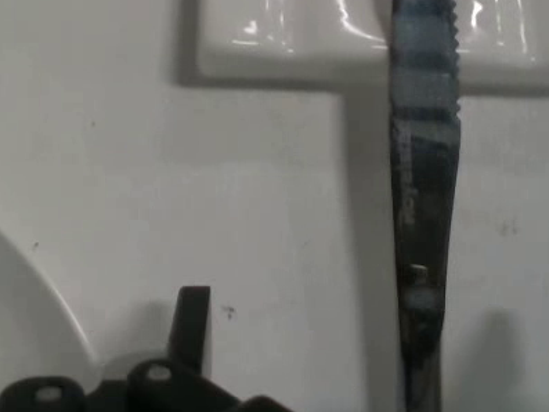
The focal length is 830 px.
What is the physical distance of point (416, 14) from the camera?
206 millimetres

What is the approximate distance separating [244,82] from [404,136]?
4.4 centimetres

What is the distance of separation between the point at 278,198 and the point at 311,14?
0.156 feet

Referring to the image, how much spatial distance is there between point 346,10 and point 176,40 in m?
0.045

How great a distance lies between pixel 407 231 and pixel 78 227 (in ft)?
0.275

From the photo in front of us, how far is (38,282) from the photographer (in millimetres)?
184

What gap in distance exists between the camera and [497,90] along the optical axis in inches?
8.99

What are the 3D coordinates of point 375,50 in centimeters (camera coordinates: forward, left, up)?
(20.6, -2.5, 3.8)

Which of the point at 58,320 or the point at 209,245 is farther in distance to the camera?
the point at 209,245

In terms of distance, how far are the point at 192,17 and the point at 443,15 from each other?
6.4cm

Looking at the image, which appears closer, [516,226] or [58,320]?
[58,320]

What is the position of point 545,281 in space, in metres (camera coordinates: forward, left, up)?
(0.226, -0.071, -0.020)

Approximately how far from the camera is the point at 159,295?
0.210 metres

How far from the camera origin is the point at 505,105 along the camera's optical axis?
0.229 meters

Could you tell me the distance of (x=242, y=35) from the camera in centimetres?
20.2

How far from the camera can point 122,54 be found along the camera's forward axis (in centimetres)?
21.4

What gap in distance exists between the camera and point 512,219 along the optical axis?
8.91 inches

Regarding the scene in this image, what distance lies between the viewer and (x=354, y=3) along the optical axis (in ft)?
0.679

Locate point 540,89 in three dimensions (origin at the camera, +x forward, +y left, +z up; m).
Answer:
(0.230, -0.072, 0.032)

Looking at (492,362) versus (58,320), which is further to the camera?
(492,362)

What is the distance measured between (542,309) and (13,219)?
0.139 meters
